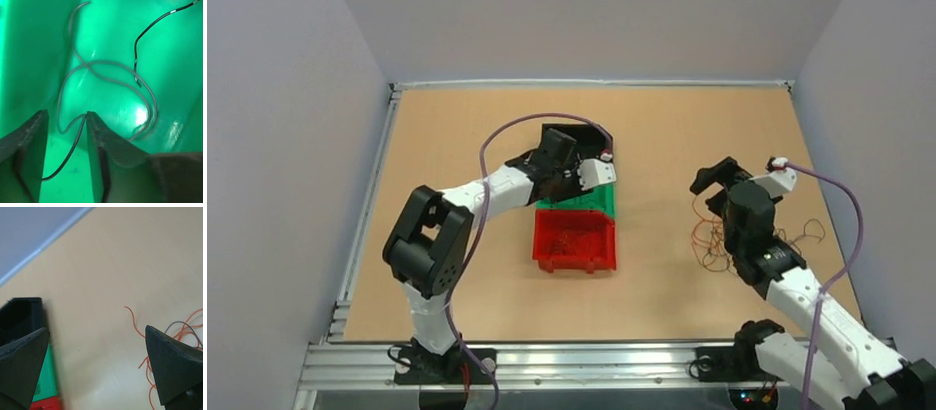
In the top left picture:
Determine whether the green bin at column 22, row 35 is within 10 centimetres of the end-effector fingertips. Reply YES or NO.
Answer:
YES.
